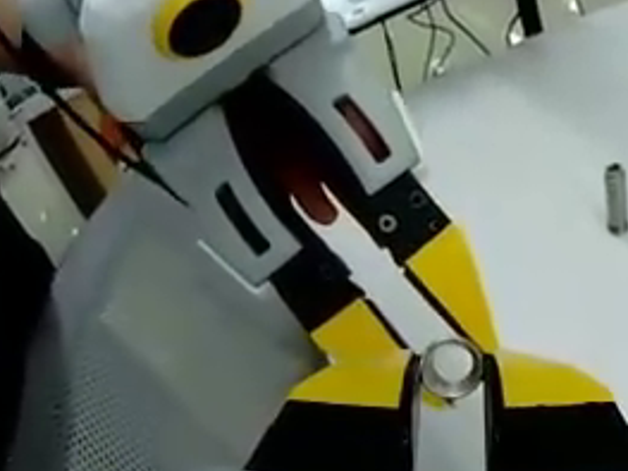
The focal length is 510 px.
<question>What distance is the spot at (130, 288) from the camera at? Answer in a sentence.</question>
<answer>The z-distance from the camera to the spot at (130, 288) is 308 mm.</answer>
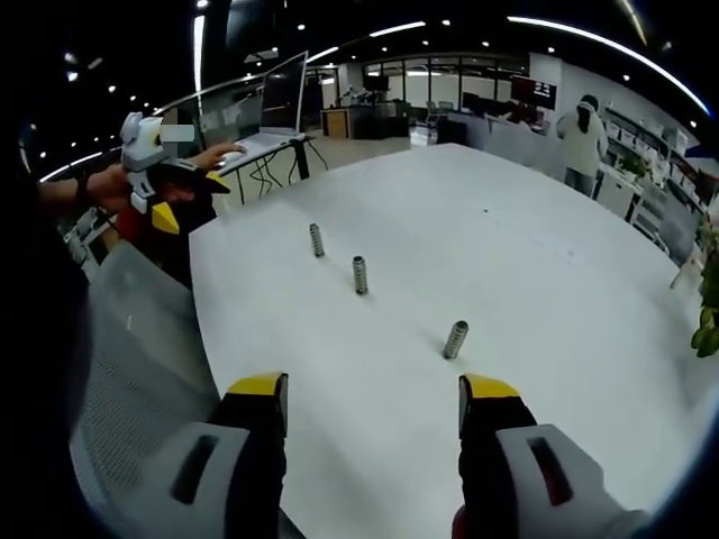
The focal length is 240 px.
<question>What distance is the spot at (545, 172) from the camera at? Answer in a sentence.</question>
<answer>The z-distance from the camera to the spot at (545, 172) is 890 mm.</answer>
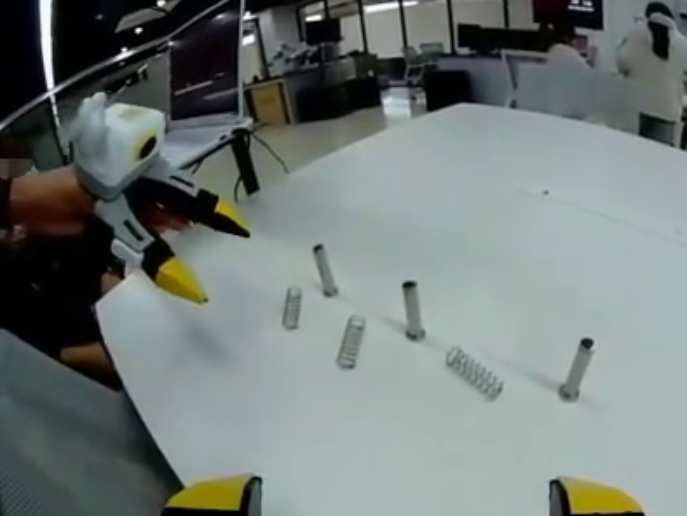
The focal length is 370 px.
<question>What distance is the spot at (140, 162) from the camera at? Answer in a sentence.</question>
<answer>The z-distance from the camera to the spot at (140, 162) is 272 mm.</answer>
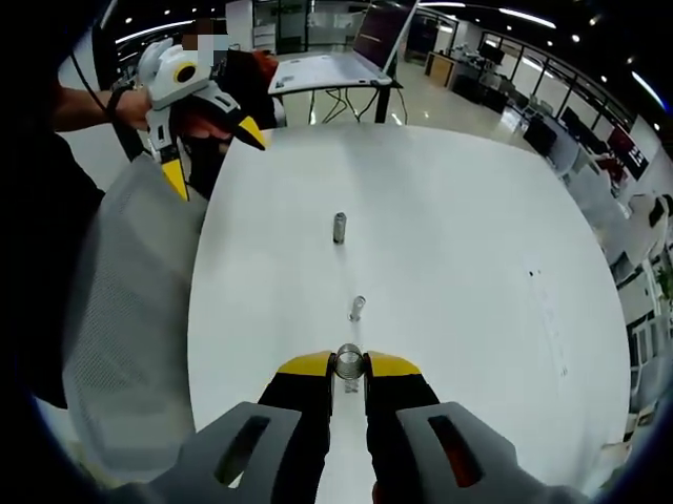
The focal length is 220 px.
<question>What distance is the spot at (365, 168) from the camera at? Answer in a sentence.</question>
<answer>The z-distance from the camera to the spot at (365, 168) is 416 mm.</answer>
